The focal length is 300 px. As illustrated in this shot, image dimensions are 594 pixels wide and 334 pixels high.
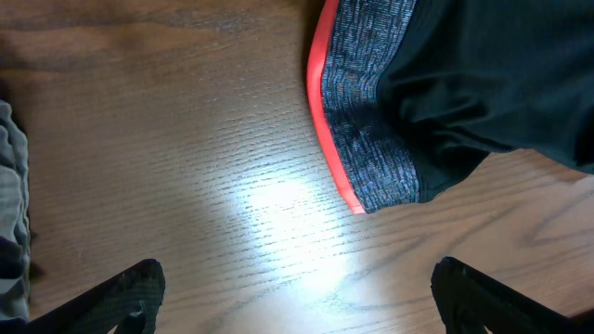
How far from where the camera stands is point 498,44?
0.629 ft

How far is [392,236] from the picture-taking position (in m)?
0.243

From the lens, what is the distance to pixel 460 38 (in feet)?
0.607

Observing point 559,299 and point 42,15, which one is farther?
point 559,299

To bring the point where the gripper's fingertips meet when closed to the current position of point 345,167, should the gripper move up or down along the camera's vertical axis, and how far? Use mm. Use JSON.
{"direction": "up", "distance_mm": 34}

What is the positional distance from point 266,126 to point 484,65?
0.147 meters

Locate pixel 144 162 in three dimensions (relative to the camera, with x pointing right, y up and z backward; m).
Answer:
(-0.092, 0.003, -0.178)

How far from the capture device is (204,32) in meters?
0.159

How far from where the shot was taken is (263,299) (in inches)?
9.42

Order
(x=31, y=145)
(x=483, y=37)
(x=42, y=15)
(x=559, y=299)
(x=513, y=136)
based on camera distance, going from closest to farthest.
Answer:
(x=42, y=15)
(x=31, y=145)
(x=483, y=37)
(x=513, y=136)
(x=559, y=299)

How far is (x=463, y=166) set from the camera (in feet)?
0.676

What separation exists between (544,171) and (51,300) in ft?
1.269

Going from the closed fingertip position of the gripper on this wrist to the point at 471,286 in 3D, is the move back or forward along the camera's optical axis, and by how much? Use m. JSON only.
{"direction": "back", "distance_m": 0.019}

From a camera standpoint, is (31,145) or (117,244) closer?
(31,145)

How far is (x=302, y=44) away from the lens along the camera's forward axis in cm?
17.2

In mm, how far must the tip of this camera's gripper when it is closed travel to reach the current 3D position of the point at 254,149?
108

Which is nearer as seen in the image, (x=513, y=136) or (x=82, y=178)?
(x=82, y=178)

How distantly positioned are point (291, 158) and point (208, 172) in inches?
2.11

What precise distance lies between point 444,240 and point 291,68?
0.641 ft

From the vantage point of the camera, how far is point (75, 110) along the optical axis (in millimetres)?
160

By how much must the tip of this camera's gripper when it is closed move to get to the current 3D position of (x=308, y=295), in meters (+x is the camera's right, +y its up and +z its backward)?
(0.009, -0.072, -0.153)

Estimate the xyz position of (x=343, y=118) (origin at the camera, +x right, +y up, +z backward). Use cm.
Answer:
(2.7, 3.0, -18.2)

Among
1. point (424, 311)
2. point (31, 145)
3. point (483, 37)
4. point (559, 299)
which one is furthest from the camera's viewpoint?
point (559, 299)

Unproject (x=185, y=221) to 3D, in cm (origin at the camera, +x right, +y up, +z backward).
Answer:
(-7.5, -3.6, -19.9)

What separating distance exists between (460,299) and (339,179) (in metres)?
0.110

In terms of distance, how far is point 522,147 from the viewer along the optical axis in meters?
0.230

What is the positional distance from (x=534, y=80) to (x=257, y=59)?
19.0cm
